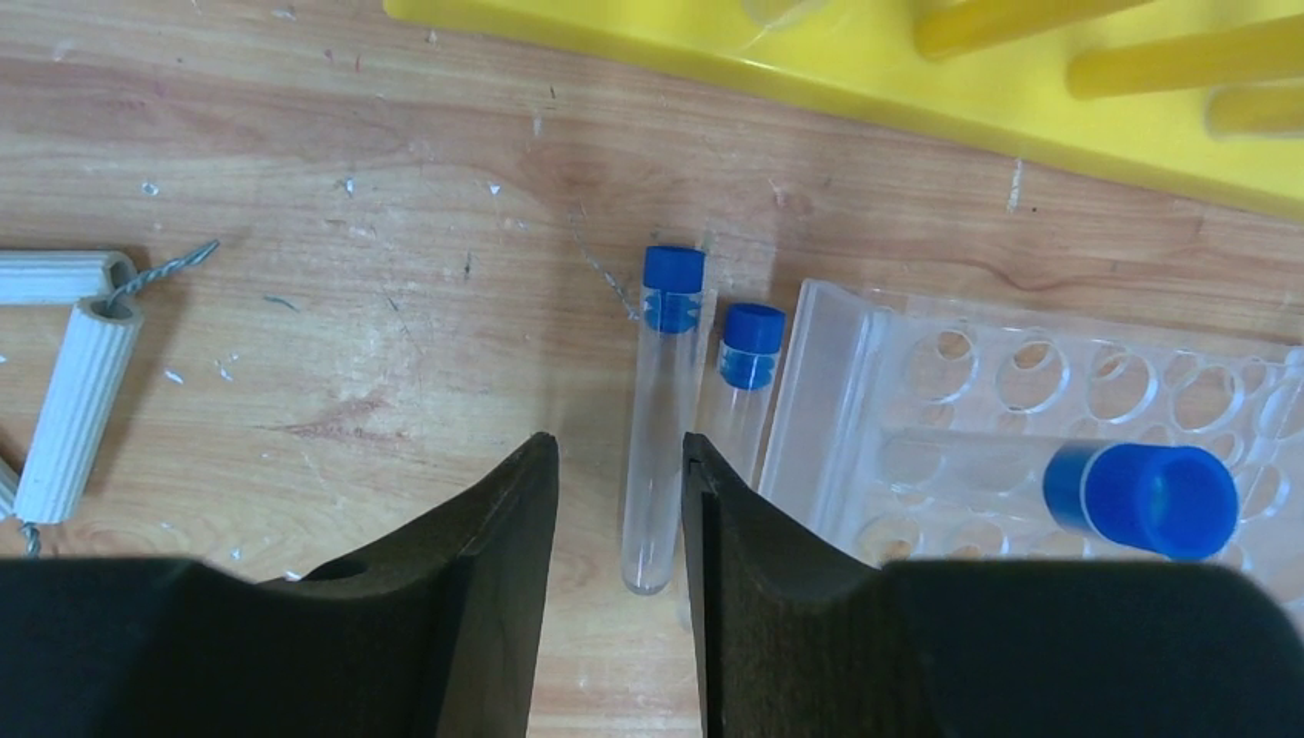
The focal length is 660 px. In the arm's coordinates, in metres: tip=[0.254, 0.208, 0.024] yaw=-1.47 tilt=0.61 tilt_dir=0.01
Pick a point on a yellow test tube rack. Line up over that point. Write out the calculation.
Yellow test tube rack: at (1066, 83)
Going straight down, the gripper lands at: (618, 439)
Gap right in the image ≈ 0.087 m
Gap up in the image ≈ 0.078 m
Image right, in the arm's axes = (cos(yaw), sin(yaw)) = (cos(-1.47), sin(-1.47)) = (0.101, -0.995)
Image up, in the arm's axes = (-sin(yaw), cos(yaw)) = (0.995, 0.101)
Move = gap right × image right + gap up × image up = 0.087 × (0.101, -0.995) + 0.078 × (0.995, 0.101) = (0.086, -0.079) m
New position = tip + move = (0.254, 0.208) + (0.086, -0.079) = (0.340, 0.129) m
Distance to move = √(0.086² + (-0.079)²) = 0.117 m
Lined up before the move (within 0.02 m)? 0.117 ≥ 0.02, so no
